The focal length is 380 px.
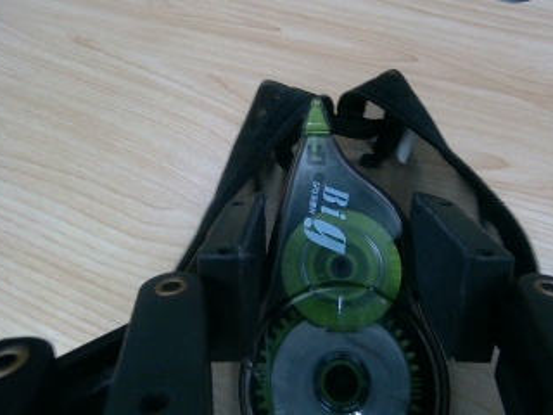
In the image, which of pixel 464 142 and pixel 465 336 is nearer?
pixel 465 336

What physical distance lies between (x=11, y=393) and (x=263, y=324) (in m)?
0.045

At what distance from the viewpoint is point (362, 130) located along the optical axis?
18.0 cm

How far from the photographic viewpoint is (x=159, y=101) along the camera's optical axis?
24.7 cm

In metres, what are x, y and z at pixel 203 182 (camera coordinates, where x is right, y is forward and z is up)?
(-0.041, 0.214, 0.014)

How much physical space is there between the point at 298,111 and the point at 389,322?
86 mm

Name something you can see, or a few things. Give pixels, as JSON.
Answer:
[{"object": "black pouch", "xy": [453, 173]}]

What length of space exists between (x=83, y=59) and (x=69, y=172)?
0.320 feet

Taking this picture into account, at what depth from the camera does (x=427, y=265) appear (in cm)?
8.6

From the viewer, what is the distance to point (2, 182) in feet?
0.757

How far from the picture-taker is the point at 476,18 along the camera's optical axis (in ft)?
0.826

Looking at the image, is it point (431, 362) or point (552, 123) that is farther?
point (552, 123)

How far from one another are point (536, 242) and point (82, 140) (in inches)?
10.30

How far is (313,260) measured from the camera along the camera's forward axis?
0.084 metres

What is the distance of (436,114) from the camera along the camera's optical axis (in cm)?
21.7

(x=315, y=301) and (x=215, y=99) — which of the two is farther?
(x=215, y=99)

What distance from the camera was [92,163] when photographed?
0.230 metres

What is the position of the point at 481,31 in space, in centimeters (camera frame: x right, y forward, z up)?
(13.9, 24.5, 11.9)
